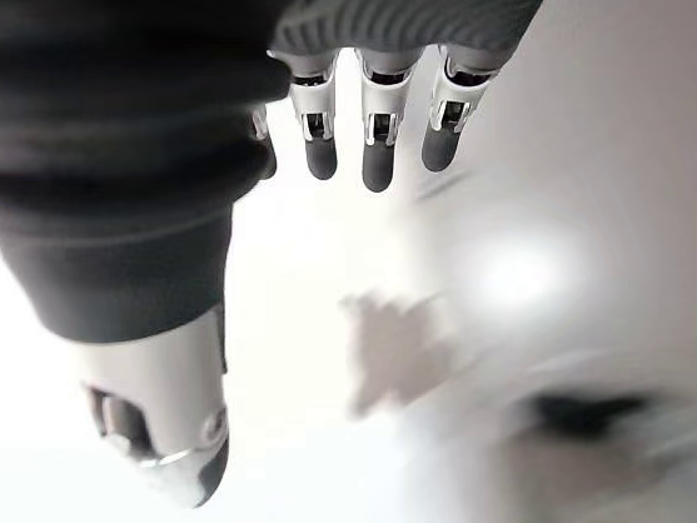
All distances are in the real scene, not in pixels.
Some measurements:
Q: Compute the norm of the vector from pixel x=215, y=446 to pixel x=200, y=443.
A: 0.3 in.
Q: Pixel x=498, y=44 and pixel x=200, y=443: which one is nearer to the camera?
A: Pixel x=498, y=44.
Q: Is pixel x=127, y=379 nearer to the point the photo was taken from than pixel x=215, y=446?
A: Yes.
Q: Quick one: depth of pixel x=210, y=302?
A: 3.8 in.
